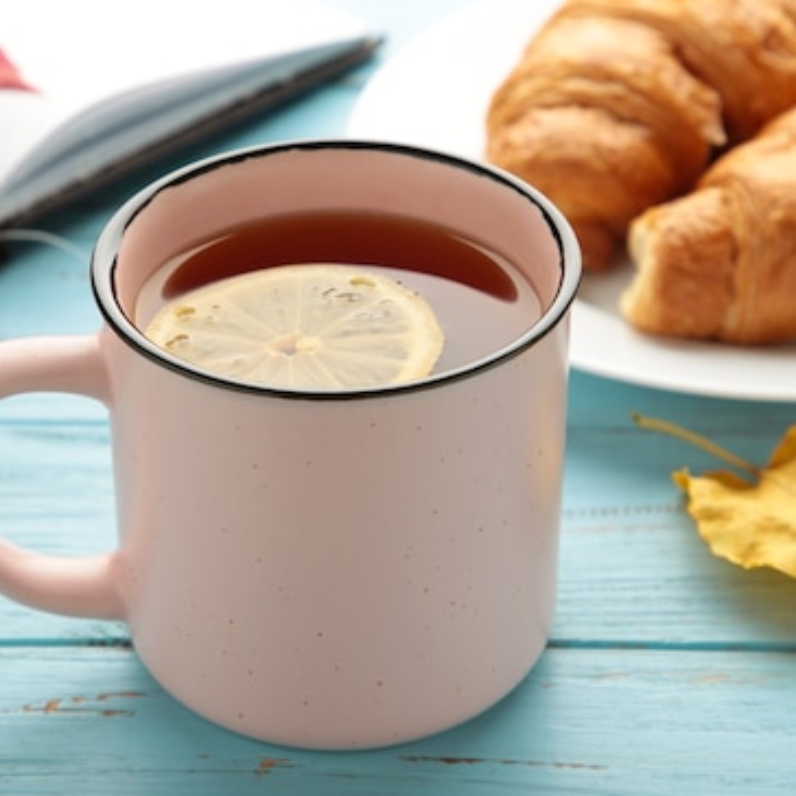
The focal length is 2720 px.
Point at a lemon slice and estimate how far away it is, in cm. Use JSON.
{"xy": [302, 329], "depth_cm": 49.7}
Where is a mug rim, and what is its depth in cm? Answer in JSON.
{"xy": [331, 143], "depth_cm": 51.4}
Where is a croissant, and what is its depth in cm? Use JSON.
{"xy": [692, 66], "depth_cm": 67.8}
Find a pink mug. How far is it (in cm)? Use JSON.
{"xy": [307, 482], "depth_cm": 46.4}
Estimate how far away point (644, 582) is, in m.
0.558
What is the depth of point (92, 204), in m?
0.709
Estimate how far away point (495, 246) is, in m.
0.511
